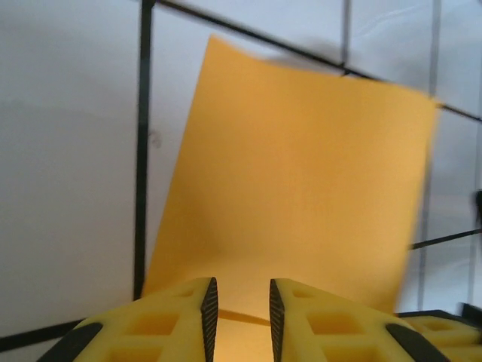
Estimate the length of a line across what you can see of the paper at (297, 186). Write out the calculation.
True size ≈ 11.3 cm
Edges: (263, 318), (327, 74)
Size in pixels = √((327 − 263)² + (318 − 74)²) = 252 px
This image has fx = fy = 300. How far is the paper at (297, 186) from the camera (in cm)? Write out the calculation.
Distance from the camera = focal length × true size / size in pixels = 300 × 11.3 / 252 = 13.5 cm
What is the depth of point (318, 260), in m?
0.142
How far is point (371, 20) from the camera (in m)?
0.161
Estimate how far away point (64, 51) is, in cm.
8.0
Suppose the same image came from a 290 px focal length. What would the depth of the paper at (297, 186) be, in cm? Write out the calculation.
Distance from the camera = focal length × true size / size in pixels = 290 × 11.3 / 252 = 13.0 cm
